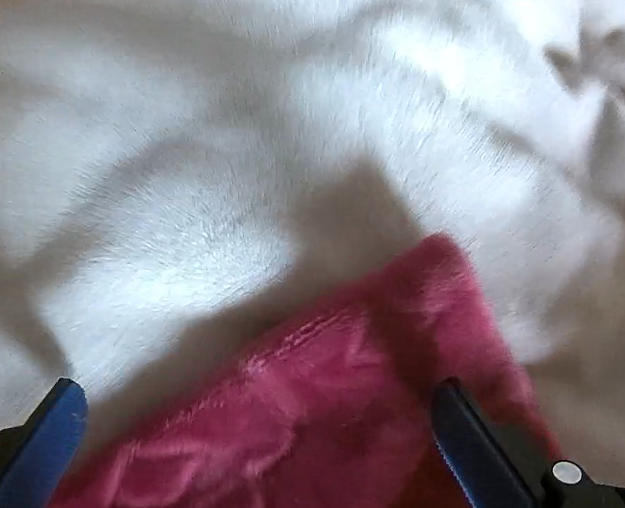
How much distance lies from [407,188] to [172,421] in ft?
0.33

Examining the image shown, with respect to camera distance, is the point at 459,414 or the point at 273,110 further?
the point at 273,110

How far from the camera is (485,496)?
0.262 feet

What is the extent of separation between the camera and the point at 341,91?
133 millimetres

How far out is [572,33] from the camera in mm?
170

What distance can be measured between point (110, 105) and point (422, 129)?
10.1 cm

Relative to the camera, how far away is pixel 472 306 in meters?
0.12

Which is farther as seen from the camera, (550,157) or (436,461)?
(550,157)

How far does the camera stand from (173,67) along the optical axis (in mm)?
125

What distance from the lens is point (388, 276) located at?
123 millimetres

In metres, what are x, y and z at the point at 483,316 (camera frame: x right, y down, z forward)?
(0.051, 0.018, 0.121)

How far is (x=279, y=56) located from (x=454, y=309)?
0.310 feet

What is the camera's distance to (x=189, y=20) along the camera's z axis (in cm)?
12.7

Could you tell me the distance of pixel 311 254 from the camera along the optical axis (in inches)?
4.97

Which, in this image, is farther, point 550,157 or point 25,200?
point 550,157

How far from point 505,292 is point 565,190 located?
5.5 centimetres

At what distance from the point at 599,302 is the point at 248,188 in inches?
5.77

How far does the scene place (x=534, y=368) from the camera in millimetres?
141

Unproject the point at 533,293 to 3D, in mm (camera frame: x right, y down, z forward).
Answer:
(81, 14, 144)

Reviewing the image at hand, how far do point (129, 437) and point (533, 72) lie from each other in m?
0.20

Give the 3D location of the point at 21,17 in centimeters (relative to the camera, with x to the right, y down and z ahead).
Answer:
(-10.5, -9.1, 11.8)
